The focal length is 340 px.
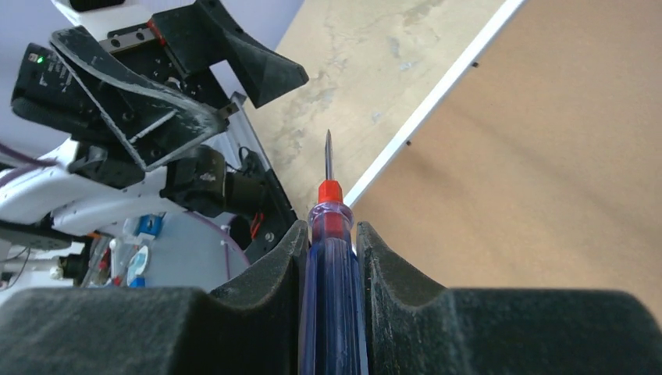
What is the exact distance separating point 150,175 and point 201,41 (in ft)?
0.724

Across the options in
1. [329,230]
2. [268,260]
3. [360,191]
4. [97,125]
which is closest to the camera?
[268,260]

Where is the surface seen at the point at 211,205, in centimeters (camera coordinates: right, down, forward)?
(-17.3, 1.6, 46.4)

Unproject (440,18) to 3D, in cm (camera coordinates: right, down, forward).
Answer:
(11.9, -20.1, 38.7)

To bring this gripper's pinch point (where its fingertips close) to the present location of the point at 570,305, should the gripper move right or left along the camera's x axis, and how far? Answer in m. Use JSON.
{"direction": "right", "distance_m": 0.025}

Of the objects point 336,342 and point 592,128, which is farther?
point 592,128

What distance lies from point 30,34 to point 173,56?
1.442 ft

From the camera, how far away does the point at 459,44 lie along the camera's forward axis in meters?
0.361

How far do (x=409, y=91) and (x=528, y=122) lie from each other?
0.482ft

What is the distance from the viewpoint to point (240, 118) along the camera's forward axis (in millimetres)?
684

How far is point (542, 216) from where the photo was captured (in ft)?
0.856

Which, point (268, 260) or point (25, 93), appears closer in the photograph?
point (268, 260)

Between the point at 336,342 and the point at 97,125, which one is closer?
the point at 336,342

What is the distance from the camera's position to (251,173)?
58.9cm

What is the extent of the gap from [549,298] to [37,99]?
365 mm

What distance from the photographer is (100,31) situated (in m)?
0.241

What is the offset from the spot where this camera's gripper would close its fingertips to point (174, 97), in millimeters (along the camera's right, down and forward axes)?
(-100, -75, 59)

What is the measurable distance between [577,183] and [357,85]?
0.296m

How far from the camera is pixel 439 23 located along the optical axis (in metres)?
0.386

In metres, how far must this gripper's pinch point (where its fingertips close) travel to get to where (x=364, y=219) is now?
0.241

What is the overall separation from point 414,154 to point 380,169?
1.74 inches

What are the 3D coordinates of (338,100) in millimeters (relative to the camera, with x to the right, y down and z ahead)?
(1, -133, 485)

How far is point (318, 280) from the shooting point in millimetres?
117

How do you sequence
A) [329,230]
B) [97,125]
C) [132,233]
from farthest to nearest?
[132,233], [97,125], [329,230]

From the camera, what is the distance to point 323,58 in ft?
1.748

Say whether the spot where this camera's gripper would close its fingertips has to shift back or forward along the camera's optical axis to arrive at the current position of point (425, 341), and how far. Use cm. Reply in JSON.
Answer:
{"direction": "back", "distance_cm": 10.2}

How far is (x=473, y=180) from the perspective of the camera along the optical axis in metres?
0.308
